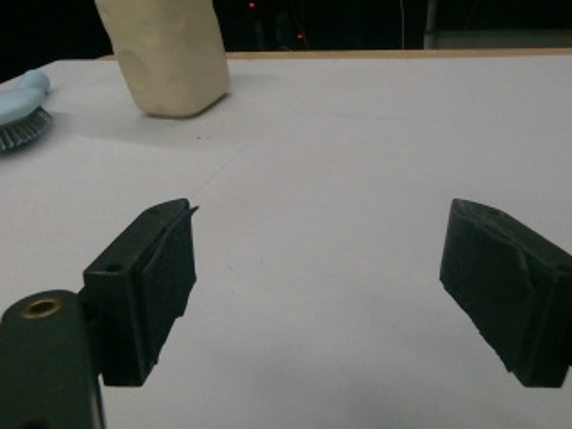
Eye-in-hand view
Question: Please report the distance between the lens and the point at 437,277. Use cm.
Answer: 17.7 cm.

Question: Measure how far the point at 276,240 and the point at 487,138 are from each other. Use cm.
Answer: 16.5 cm.

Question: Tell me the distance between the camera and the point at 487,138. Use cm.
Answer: 26.3 cm.

